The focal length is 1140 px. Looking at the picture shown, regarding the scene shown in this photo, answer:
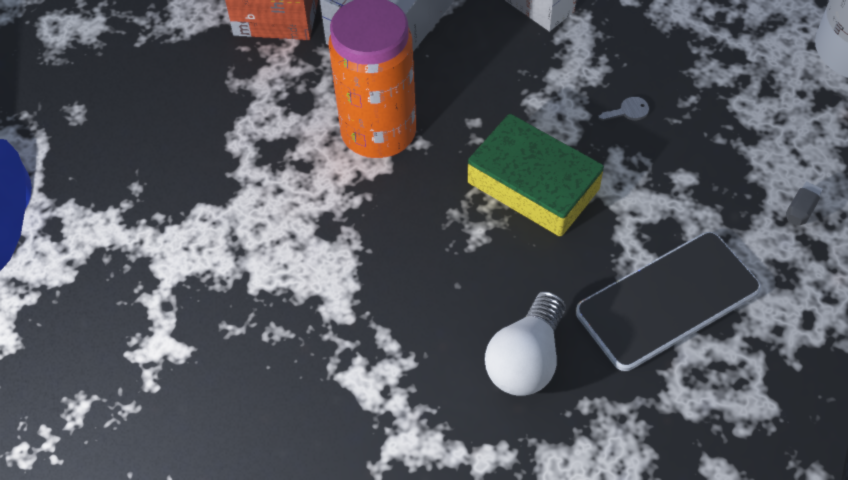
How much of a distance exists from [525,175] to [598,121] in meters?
0.117

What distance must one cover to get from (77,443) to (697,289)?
513 mm

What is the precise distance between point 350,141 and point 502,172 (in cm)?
14.2

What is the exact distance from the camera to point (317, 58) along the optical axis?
1.101 m

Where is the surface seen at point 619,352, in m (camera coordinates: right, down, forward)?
(0.156, 0.090, 0.916)

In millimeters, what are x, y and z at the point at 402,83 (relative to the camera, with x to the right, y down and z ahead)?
(-18, -131, 958)

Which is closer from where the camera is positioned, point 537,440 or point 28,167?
point 537,440

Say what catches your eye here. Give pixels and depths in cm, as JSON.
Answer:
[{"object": "plug", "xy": [803, 204], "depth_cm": 97.7}, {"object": "bulb", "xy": [526, 348], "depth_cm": 86.7}]

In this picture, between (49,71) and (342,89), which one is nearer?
(342,89)

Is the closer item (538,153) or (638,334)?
(638,334)

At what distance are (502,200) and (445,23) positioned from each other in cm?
22.0

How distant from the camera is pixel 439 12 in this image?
1.116 metres

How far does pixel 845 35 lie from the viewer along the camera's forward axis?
1.040 meters

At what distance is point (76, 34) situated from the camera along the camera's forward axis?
1.124 m

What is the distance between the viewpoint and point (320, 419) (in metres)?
0.899

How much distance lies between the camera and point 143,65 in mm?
1101

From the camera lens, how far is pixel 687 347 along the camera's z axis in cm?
92.6

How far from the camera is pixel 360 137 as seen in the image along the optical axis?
1.006 meters
